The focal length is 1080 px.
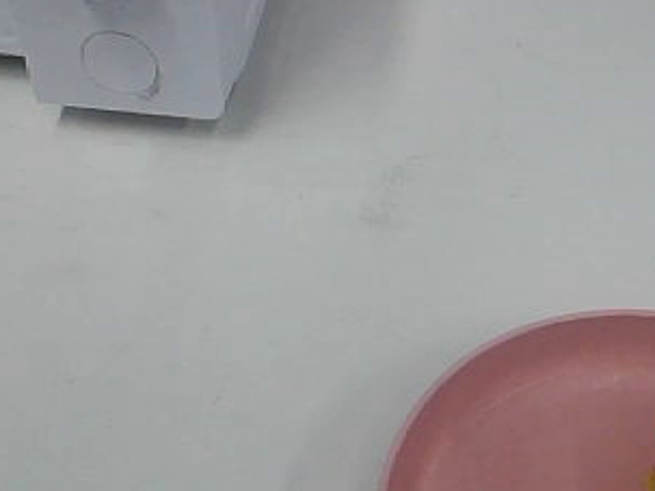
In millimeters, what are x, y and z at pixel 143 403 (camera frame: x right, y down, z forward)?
(-73, 63, 431)

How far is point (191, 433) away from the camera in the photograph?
419 millimetres

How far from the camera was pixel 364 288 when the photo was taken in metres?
0.47

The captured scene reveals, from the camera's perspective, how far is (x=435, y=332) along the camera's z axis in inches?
17.94

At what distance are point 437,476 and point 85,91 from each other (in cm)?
26.1

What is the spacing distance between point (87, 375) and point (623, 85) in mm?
322

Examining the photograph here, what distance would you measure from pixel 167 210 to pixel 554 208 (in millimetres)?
183

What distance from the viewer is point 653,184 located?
0.52 m

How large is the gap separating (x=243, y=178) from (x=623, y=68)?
221mm

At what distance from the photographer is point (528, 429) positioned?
413mm

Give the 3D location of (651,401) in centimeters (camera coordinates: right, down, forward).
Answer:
(12.9, 6.2, 42.3)

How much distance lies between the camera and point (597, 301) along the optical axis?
46.7cm

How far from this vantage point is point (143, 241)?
49.6cm

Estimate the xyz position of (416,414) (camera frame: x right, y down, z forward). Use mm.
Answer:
(32, 62, 391)

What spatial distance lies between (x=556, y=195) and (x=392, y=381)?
0.14 m

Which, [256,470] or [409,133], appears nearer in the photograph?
[256,470]

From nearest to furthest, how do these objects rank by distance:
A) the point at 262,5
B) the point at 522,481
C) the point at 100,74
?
the point at 522,481, the point at 100,74, the point at 262,5

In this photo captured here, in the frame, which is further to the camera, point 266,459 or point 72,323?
point 72,323

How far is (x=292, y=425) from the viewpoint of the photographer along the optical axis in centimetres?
42.2

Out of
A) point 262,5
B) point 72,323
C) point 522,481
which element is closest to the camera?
point 522,481

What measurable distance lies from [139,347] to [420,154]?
0.576ft

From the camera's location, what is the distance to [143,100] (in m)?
0.53

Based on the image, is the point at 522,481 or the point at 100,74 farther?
the point at 100,74
